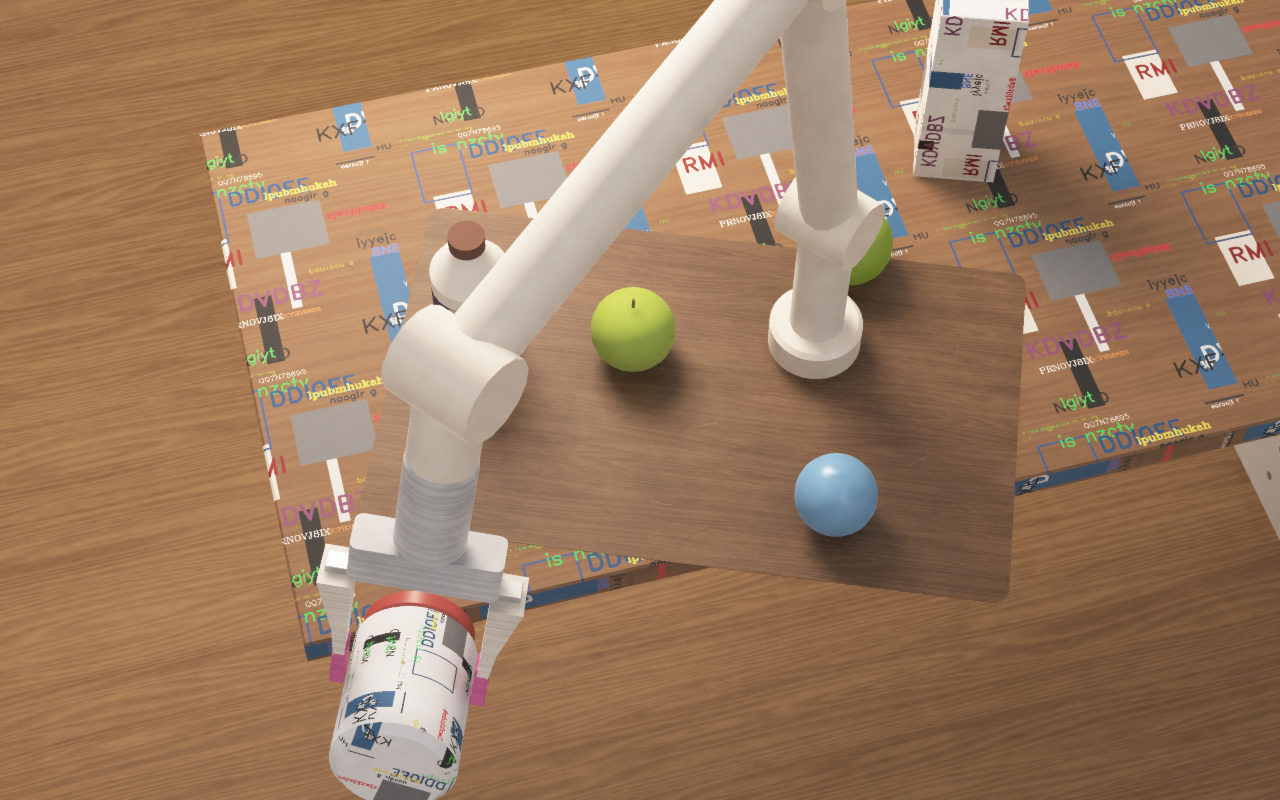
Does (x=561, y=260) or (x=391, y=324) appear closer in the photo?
(x=561, y=260)

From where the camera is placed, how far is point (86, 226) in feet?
9.72

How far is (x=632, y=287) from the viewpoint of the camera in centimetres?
184.6

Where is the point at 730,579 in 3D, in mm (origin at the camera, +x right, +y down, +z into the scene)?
(110, 218, 2676)

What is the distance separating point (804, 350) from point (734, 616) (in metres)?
0.87

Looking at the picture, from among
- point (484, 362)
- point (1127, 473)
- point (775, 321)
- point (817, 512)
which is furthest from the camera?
point (1127, 473)

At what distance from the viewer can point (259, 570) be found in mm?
2679

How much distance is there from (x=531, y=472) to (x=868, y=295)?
339mm

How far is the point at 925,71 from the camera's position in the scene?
193.7 centimetres

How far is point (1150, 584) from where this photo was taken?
8.779 feet

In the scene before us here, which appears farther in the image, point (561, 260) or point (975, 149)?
point (975, 149)

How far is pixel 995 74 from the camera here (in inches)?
73.20

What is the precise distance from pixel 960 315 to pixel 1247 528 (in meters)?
0.97

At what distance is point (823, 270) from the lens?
5.762 ft

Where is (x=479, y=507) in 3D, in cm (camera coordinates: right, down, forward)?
(-13.1, 8.7, 179.3)

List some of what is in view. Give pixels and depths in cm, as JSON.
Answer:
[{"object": "jar", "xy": [405, 699], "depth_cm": 146.1}]

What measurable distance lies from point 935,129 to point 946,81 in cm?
6.3

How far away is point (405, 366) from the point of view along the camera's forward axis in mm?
1300
